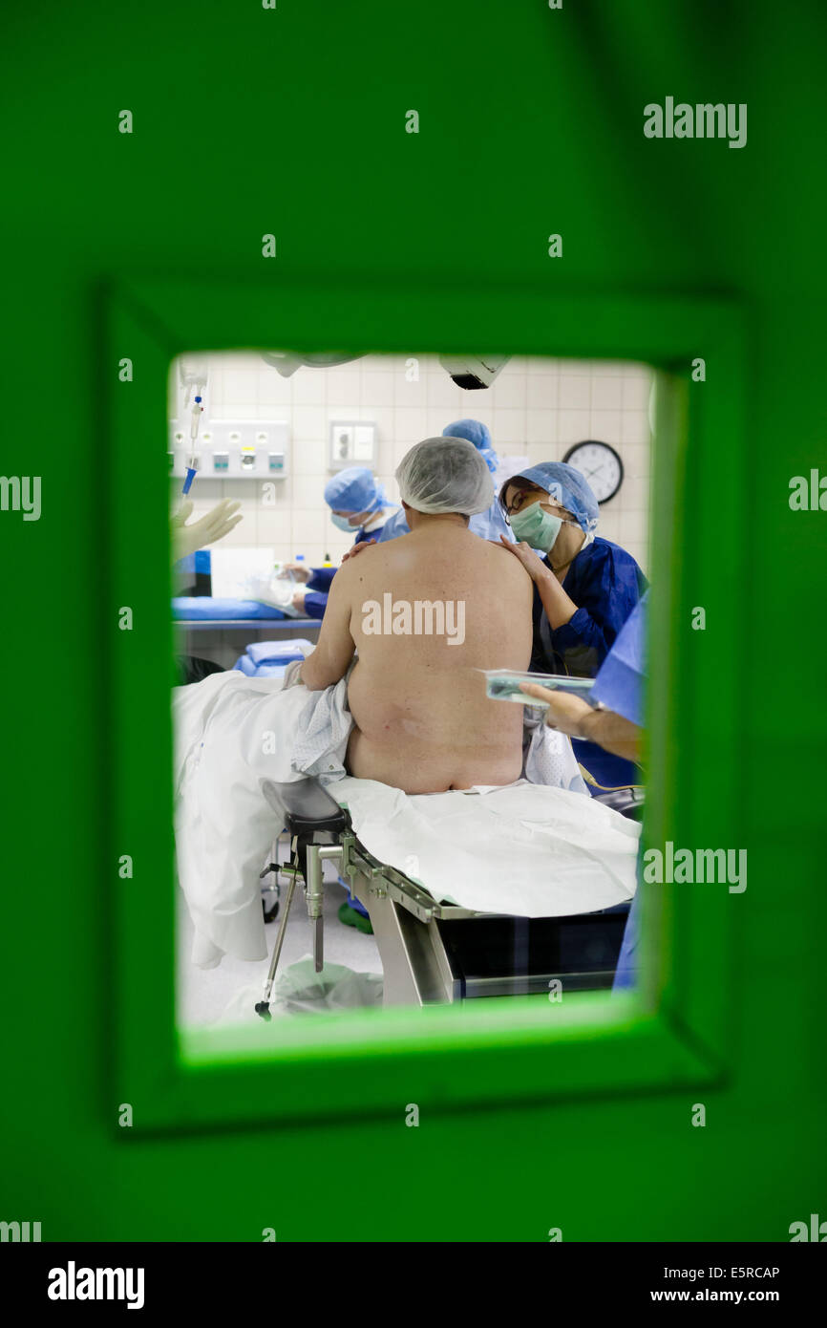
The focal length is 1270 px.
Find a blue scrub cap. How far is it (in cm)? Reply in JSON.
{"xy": [564, 490], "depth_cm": 274.9}
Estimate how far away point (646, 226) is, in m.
2.35
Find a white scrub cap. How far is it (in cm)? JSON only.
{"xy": [445, 477], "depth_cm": 274.1}
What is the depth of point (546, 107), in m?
2.31
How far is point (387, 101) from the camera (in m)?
2.27
